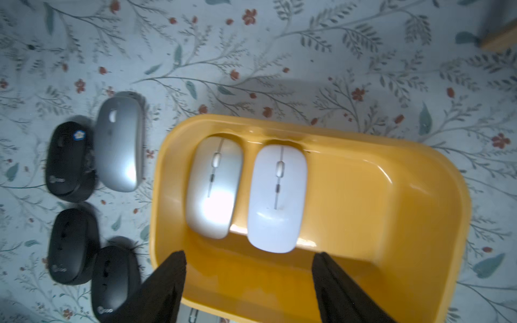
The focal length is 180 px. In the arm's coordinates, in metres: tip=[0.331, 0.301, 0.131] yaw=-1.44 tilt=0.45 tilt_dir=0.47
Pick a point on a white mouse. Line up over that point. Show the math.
White mouse: at (279, 181)
Going straight down, the gripper lands at: (265, 206)
Offset right in the image ≈ 0.013 m
Offset up in the image ≈ 0.025 m
Image right, in the arm's axes = (cos(yaw), sin(yaw)) = (cos(-1.44), sin(-1.44)) = (0.130, -0.991)
Image up, in the arm's axes = (-sin(yaw), cos(yaw)) = (0.991, 0.130)
Move = offset right × image right + offset up × image up = 0.013 × (0.130, -0.991) + 0.025 × (0.991, 0.130) = (0.026, -0.010) m
Target = tip + move = (0.331, 0.301) + (0.026, -0.010) = (0.357, 0.291) m
Distance to move = √(0.026² + (-0.010)²) = 0.028 m
Lined up before moving (within 0.02 m)? 0.028 ≥ 0.02, so no
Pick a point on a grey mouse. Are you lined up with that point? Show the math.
Grey mouse: at (119, 127)
Going straight down, the gripper lands at: (265, 206)
Offset right in the image ≈ -0.178 m
Offset up in the image ≈ 0.079 m
Image right, in the arm's axes = (cos(yaw), sin(yaw)) = (cos(-1.44), sin(-1.44)) = (0.130, -0.991)
Image up, in the arm's axes = (-sin(yaw), cos(yaw)) = (0.991, 0.130)
Move = offset right × image right + offset up × image up = -0.178 × (0.130, -0.991) + 0.079 × (0.991, 0.130) = (0.055, 0.187) m
Target = tip + move = (0.331, 0.301) + (0.055, 0.187) = (0.386, 0.488) m
Distance to move = √(0.055² + 0.187²) = 0.195 m
Lined up (within 0.02 m)? 0.195 ≥ 0.02, so no
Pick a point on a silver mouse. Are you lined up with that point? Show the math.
Silver mouse: at (218, 157)
Going straight down, the gripper lands at: (265, 206)
Offset right in the image ≈ -0.051 m
Offset up in the image ≈ 0.046 m
Image right, in the arm's axes = (cos(yaw), sin(yaw)) = (cos(-1.44), sin(-1.44)) = (0.130, -0.991)
Image up, in the arm's axes = (-sin(yaw), cos(yaw)) = (0.991, 0.130)
Move = offset right × image right + offset up × image up = -0.051 × (0.130, -0.991) + 0.046 × (0.991, 0.130) = (0.039, 0.057) m
Target = tip + move = (0.331, 0.301) + (0.039, 0.057) = (0.370, 0.358) m
Distance to move = √(0.039² + 0.057²) = 0.069 m
Lined up (within 0.02 m)? 0.069 ≥ 0.02, so no
